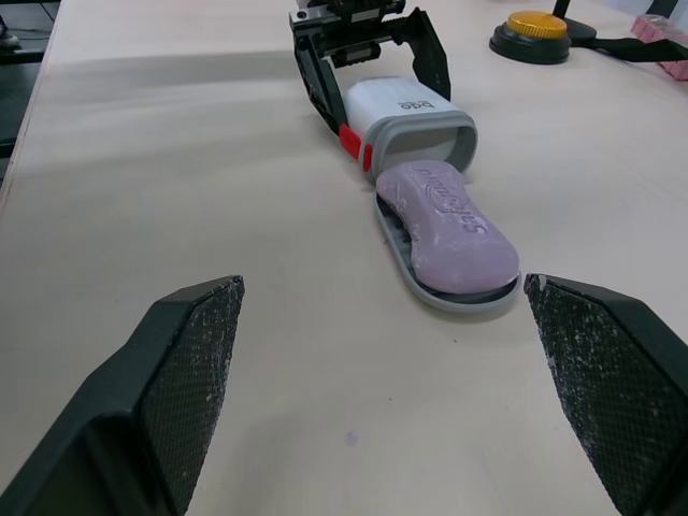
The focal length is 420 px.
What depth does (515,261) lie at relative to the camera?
0.636 ft

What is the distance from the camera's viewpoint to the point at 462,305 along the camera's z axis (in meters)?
0.186

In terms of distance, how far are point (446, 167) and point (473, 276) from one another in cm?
8.5

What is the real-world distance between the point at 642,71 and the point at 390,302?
466 mm

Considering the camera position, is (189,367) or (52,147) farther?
(52,147)

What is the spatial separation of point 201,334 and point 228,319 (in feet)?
0.056

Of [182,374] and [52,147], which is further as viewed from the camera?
[52,147]

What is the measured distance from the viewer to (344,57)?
11.64 inches

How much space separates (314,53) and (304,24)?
1.9 centimetres

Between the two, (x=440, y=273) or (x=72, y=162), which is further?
(x=72, y=162)

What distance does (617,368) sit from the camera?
0.230 ft

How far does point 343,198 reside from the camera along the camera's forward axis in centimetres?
25.3

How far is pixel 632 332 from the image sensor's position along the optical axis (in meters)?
0.068

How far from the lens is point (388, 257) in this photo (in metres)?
0.218

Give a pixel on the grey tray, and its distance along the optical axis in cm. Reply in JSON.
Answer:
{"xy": [462, 304], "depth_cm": 18.7}

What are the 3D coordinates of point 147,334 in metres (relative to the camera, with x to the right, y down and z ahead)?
(-0.032, 0.012, 0.067)

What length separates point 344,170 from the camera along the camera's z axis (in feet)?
0.908

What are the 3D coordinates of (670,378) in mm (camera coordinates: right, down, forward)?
(47, 18, 60)
